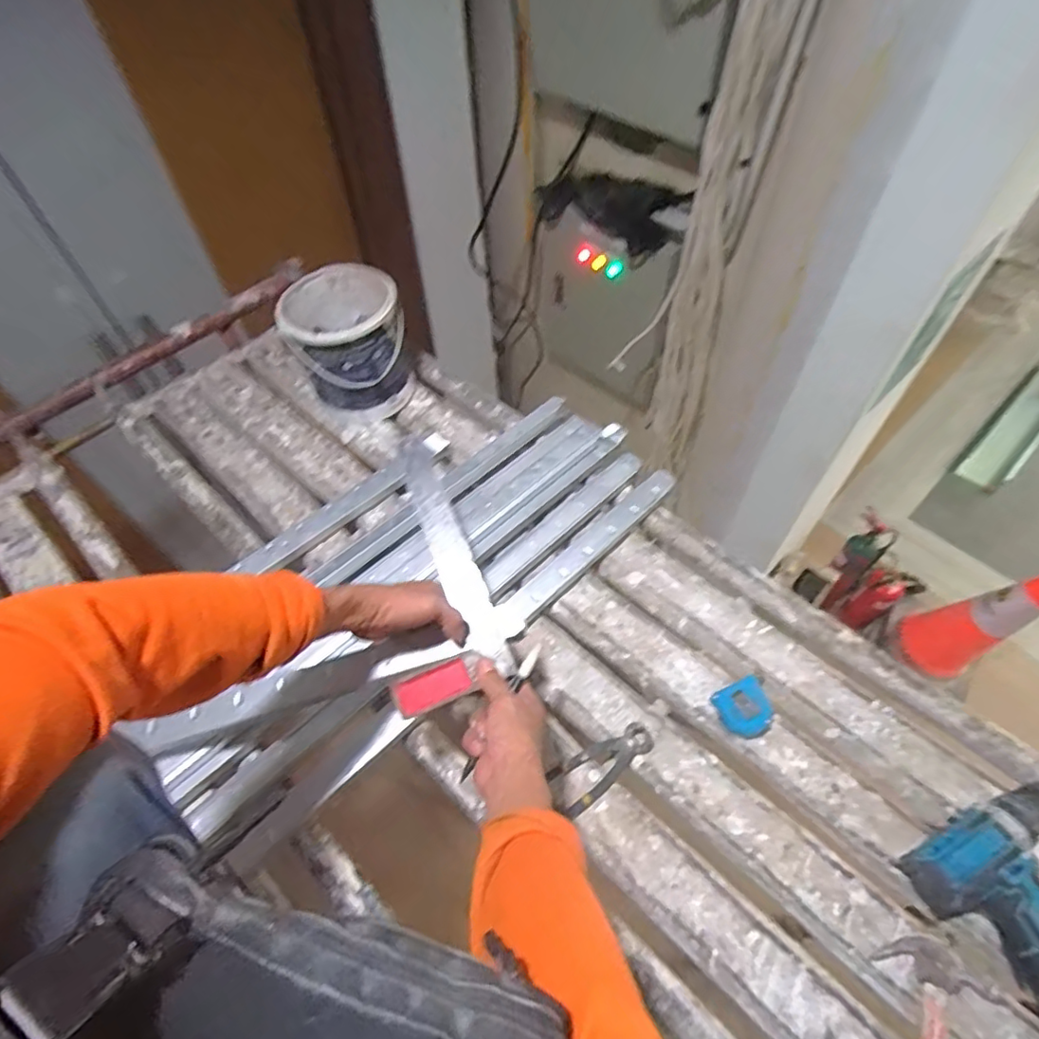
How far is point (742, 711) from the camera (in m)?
0.680
